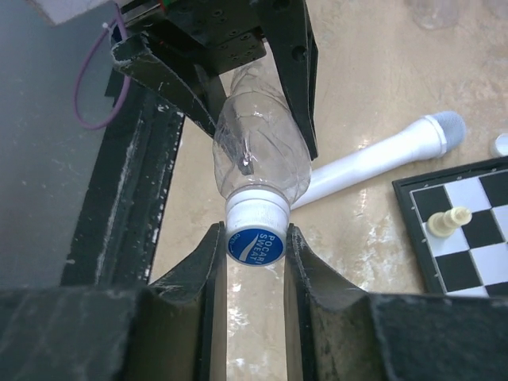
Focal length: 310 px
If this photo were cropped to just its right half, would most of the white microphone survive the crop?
yes
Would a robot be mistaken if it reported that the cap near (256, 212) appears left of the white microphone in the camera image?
no
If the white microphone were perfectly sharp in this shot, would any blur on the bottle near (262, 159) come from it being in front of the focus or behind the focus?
in front of the focus
